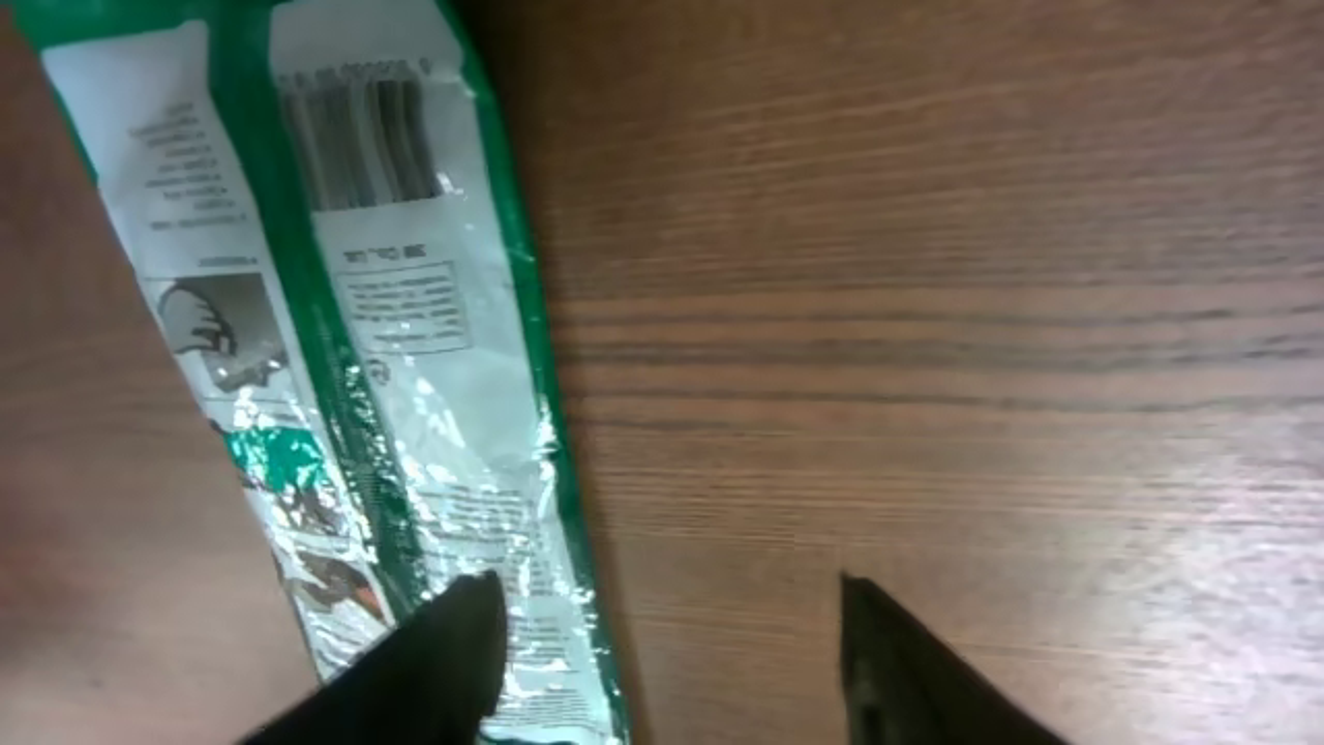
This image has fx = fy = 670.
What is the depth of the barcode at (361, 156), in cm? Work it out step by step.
Physical size ≈ 2.8 cm
Edge pixels: (348, 81), (371, 205)
Size in the image = sqrt((371 - 348)^2 + (205 - 81)^2) = 126 px
Distance from the camera = focal length * physical size / size in the image = 670 * 2.8 / 126 = 14.9 cm
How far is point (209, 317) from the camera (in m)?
0.195
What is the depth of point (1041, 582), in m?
0.166
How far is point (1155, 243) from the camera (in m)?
0.131
